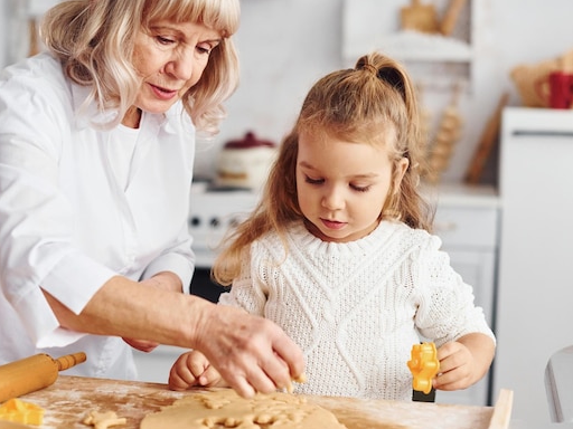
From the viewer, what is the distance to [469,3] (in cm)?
373

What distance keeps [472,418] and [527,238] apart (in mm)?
2092

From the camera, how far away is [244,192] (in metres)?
3.45

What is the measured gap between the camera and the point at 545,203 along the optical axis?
10.8 ft

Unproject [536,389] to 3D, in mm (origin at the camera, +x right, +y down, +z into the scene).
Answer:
(824, 577, 3331)

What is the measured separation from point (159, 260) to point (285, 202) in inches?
10.1

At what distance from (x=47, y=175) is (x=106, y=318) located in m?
0.26

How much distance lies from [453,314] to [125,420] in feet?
1.88

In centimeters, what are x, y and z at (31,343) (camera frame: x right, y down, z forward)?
(-42, 21, 164)

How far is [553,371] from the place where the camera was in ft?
5.09

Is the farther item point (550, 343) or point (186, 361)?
point (550, 343)

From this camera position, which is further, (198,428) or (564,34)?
(564,34)

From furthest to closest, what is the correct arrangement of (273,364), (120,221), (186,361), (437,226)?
(437,226) → (120,221) → (186,361) → (273,364)

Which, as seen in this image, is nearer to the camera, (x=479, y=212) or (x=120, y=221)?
(x=120, y=221)

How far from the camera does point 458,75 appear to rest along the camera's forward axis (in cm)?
378

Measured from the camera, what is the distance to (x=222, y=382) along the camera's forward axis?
1509mm

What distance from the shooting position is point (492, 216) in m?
3.31

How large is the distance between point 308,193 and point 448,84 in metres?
2.34

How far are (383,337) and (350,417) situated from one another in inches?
11.4

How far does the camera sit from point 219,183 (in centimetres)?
359

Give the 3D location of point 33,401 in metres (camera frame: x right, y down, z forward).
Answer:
(-0.33, 0.25, 1.31)

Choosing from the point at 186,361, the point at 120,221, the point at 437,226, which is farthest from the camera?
the point at 437,226

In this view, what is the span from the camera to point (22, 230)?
4.24 feet
